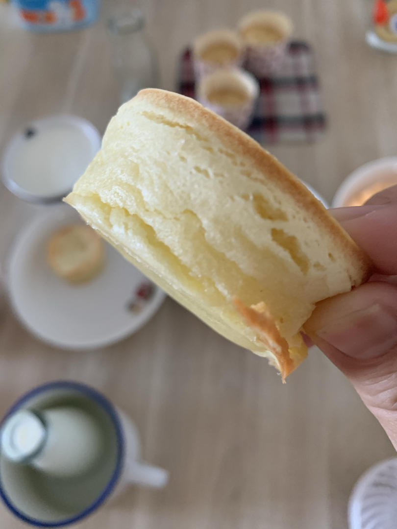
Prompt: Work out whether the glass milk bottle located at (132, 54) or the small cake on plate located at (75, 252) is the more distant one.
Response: glass milk bottle

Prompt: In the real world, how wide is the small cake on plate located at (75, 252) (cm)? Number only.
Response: 5.5

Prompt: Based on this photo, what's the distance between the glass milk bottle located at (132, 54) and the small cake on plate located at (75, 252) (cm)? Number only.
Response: 24.6

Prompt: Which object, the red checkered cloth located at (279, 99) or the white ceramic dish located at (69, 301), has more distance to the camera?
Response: red checkered cloth

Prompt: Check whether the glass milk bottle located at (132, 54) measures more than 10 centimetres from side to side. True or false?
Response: False.

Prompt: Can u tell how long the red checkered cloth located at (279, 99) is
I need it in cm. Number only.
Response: 16.4

